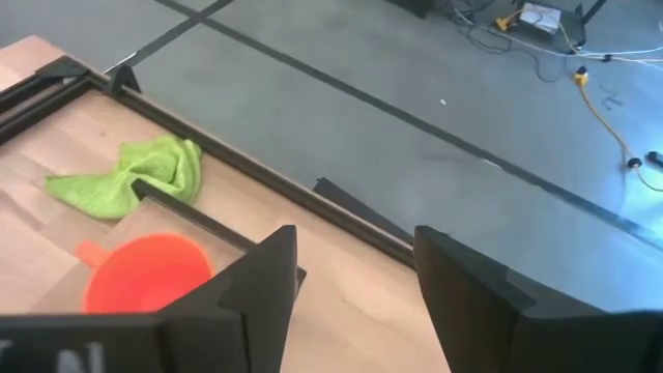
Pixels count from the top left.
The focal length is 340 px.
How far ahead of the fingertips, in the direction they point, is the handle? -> 132 millimeters.
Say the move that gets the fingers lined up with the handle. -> 199 millimeters to the left, then 85 millimeters down.
